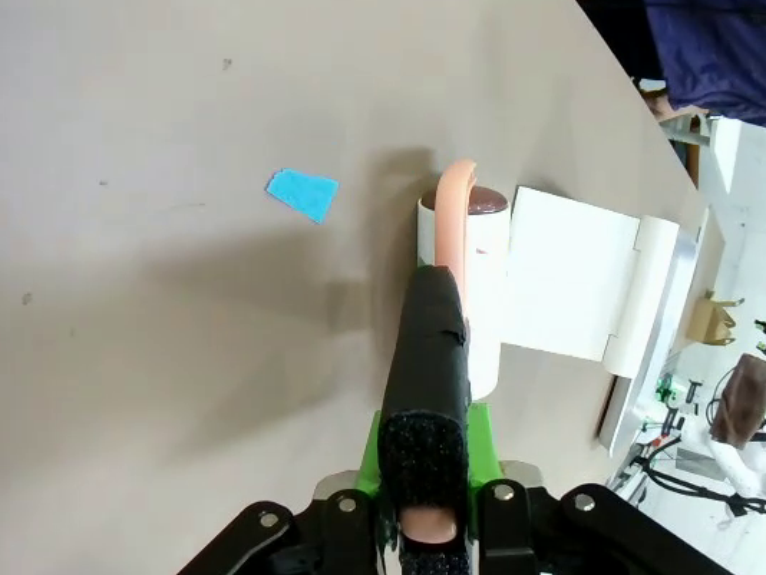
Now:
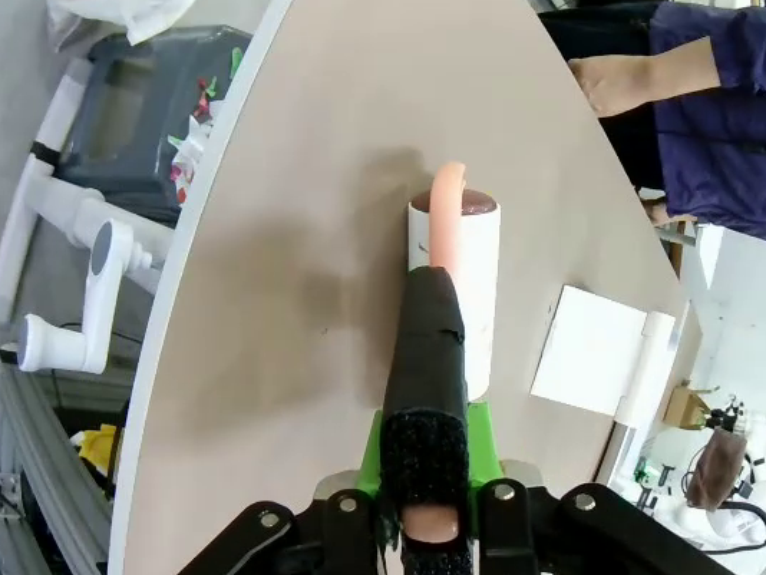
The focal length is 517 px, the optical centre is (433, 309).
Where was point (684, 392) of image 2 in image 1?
[708, 304]
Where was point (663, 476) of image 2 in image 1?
[690, 393]
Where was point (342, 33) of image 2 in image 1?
out of view
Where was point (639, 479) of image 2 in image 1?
[664, 398]
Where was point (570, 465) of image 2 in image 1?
[566, 411]
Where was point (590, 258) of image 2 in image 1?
[559, 154]
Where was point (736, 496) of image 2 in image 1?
out of view
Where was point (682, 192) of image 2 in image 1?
[684, 77]
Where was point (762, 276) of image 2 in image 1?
out of view
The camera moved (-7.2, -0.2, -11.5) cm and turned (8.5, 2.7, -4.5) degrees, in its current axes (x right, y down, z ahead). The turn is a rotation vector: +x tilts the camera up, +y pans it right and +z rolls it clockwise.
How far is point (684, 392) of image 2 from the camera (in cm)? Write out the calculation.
Same point in image 1: (708, 304)
Lens distortion: too large to triangulate
Depth ≈ 246.9 cm
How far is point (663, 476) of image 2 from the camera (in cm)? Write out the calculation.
Same point in image 1: (690, 393)
Lens distortion: too large to triangulate
Depth ≈ 265.6 cm
